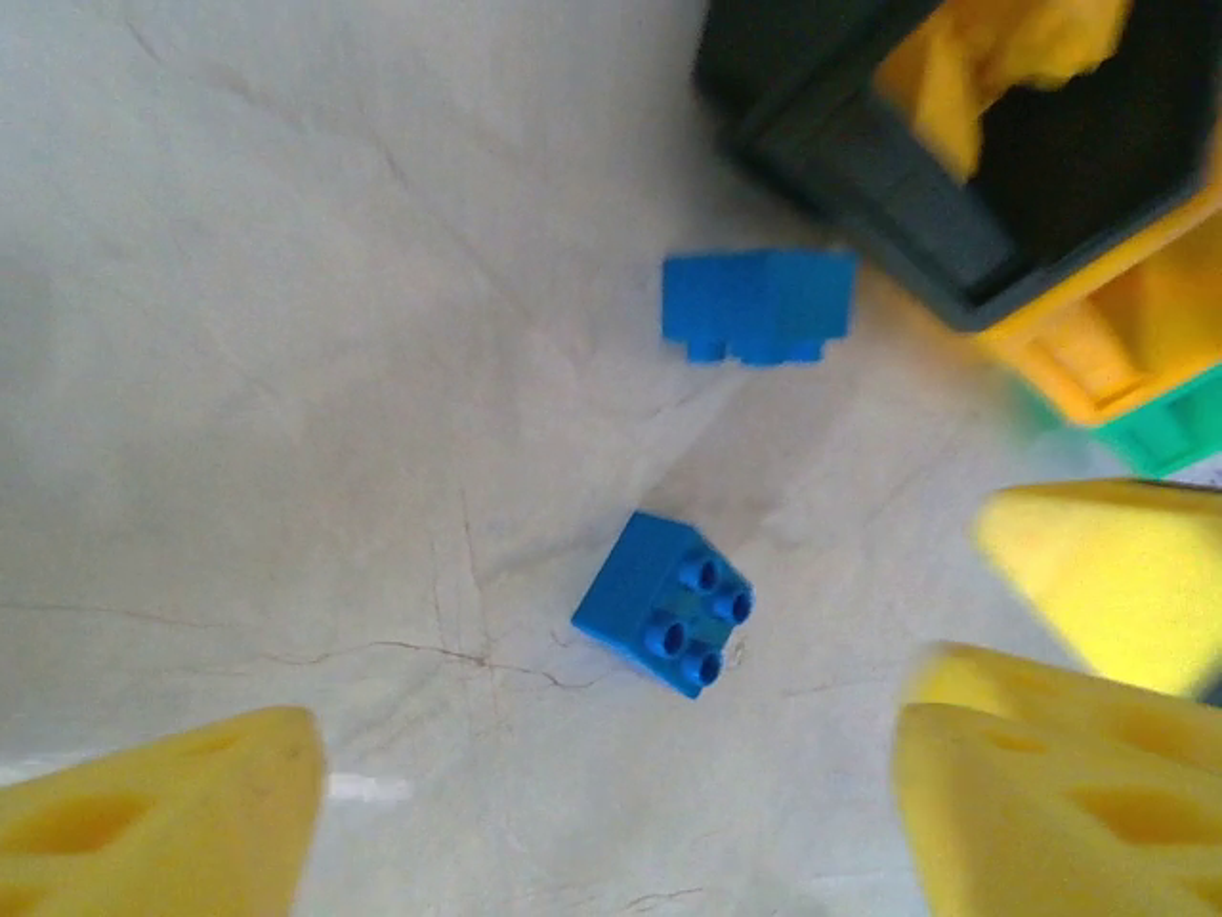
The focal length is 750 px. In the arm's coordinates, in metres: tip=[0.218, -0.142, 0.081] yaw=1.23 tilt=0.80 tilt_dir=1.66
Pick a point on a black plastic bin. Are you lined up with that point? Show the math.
Black plastic bin: at (1089, 161)
Going straight down, the gripper lands at: (369, 614)
Offset right in the image ≈ 0.161 m
Offset up in the image ≈ 0.094 m
Image right, in the arm's axes = (cos(yaw), sin(yaw)) = (cos(1.23), sin(1.23)) = (0.334, 0.942)
Image up, in the arm's axes = (-sin(yaw), cos(yaw)) = (-0.942, 0.334)
Move = offset right × image right + offset up × image up = 0.161 × (0.334, 0.942) + 0.094 × (-0.942, 0.334) = (-0.035, 0.183) m
New position = tip + move = (0.218, -0.142) + (-0.035, 0.183) = (0.183, 0.041) m
Distance to move = √((-0.035)² + 0.183²) = 0.186 m
Lined up (within 0.02 m)? 0.186 ≥ 0.02, so no
